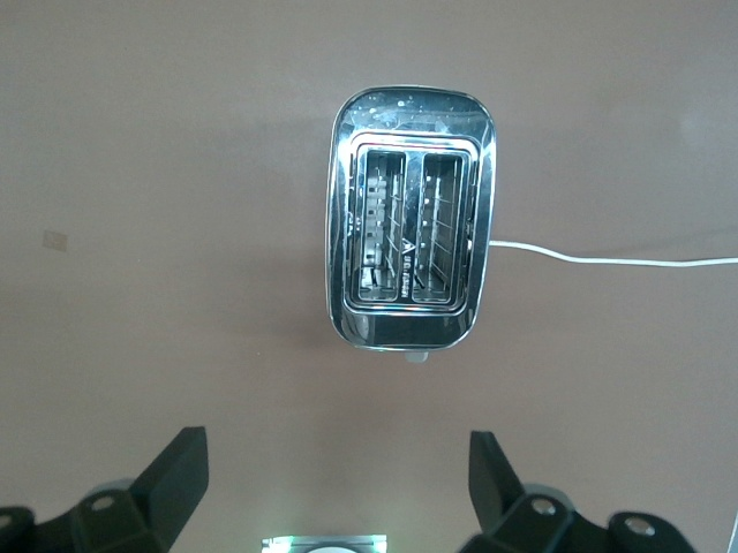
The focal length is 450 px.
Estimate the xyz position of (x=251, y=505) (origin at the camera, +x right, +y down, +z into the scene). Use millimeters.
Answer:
(-184, 349, 680)

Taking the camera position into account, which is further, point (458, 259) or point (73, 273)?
point (73, 273)

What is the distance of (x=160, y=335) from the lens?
0.617m

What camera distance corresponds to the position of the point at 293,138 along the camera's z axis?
570mm

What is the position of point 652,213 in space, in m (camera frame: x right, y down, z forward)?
(0.388, -0.090, 0.614)

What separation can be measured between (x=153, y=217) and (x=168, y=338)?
167mm

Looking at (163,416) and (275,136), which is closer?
(275,136)

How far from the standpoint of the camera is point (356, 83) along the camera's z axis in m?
0.560

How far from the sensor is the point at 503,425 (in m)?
0.672

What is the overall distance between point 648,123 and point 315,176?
1.467ft

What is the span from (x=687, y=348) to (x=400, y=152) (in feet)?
1.827

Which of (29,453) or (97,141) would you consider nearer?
(97,141)

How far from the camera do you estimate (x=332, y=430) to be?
0.660 metres

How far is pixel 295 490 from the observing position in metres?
0.679

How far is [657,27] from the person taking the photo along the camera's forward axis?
1.842ft

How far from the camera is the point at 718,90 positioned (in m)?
0.581

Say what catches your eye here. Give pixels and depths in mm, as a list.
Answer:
- toaster (413, 220): 425 mm

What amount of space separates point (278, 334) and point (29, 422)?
38.2cm
